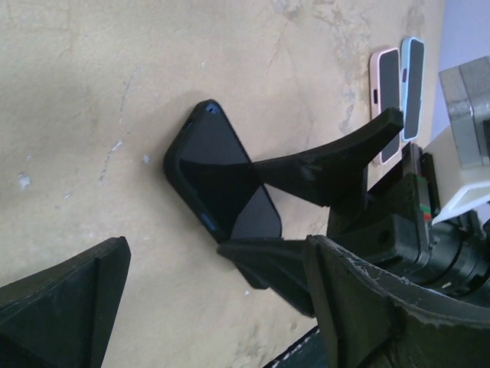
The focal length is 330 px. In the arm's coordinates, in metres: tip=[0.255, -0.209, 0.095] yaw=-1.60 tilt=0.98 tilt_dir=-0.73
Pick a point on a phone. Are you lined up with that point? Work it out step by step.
Phone: pixel (383, 60)
Going straight down, the gripper lands at: (126, 211)
Gap right in the image ≈ 0.346 m
Gap up in the image ≈ 0.147 m
Image right, in the arm's axes = (cos(yaw), sin(yaw)) = (cos(-1.60), sin(-1.60)) = (-0.029, -1.000)
Image up, in the arm's axes = (-sin(yaw), cos(yaw)) = (1.000, -0.029)
Move = gap right · image right + gap up · image up = 0.346 · (-0.029, -1.000) + 0.147 · (1.000, -0.029) = (0.137, -0.350) m
Target = tip + move = (0.255, -0.209) + (0.137, -0.350) = (0.392, -0.559) m
Length of the move = √(0.137² + (-0.350)²) = 0.376 m
Lined up (within 0.02 m)? 0.376 ≥ 0.02, so no
